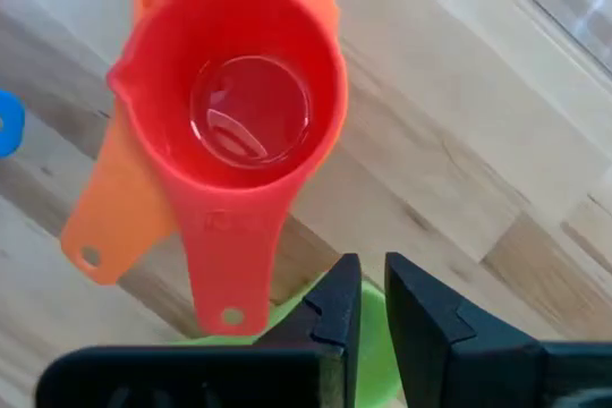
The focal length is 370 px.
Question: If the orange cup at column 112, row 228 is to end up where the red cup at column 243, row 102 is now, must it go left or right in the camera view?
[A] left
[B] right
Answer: B

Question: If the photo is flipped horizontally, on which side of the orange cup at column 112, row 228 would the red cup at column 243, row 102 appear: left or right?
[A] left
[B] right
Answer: A

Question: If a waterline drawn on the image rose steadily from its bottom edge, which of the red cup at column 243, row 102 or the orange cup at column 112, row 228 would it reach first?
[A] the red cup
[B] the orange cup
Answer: B

